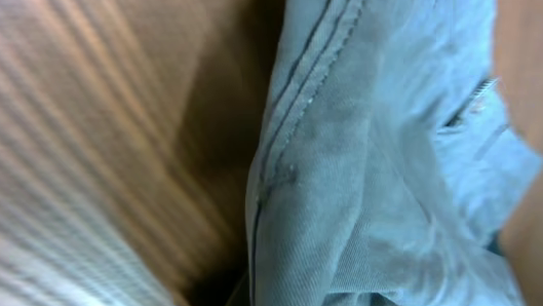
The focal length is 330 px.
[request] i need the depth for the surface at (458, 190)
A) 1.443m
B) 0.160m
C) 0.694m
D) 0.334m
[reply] D)
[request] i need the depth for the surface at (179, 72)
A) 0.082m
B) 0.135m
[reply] B)
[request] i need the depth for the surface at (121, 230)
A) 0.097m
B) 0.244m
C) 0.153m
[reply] C)
